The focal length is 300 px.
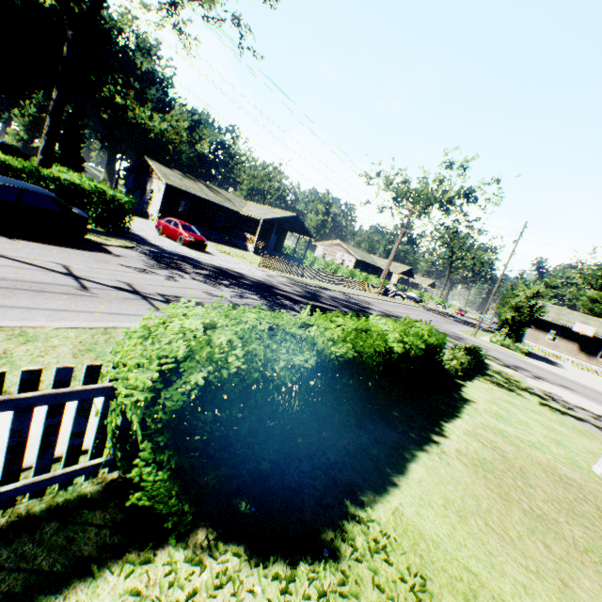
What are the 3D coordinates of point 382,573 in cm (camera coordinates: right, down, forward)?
(81, 270, 299)

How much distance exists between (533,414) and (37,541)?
1315 cm

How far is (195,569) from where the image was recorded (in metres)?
2.47

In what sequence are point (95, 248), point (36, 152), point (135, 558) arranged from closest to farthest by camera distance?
point (135, 558), point (95, 248), point (36, 152)

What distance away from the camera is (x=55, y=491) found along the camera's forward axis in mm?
2658

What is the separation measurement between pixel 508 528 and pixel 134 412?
5.21 meters

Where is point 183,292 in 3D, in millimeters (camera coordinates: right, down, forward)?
(-4040, -308, 10383)

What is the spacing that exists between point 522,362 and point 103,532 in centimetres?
2867

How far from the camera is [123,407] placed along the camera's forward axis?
2824 millimetres

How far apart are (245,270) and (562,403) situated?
1855 centimetres

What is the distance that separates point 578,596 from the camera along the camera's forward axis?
3525mm

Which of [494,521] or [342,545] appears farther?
[494,521]

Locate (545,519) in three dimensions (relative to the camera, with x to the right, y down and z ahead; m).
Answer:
(3.86, 3.46, 4.76)

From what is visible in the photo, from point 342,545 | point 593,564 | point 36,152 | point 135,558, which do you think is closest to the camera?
point 135,558

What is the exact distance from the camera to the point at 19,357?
409cm

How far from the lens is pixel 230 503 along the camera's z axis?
312 centimetres

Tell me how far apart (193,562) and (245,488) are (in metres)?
0.90

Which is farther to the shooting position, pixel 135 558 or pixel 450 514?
pixel 450 514

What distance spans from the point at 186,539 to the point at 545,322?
47.8 m

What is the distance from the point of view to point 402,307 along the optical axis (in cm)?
3731

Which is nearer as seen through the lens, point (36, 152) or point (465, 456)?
point (465, 456)

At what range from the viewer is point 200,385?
2590 millimetres

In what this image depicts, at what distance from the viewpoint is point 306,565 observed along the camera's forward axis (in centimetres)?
273
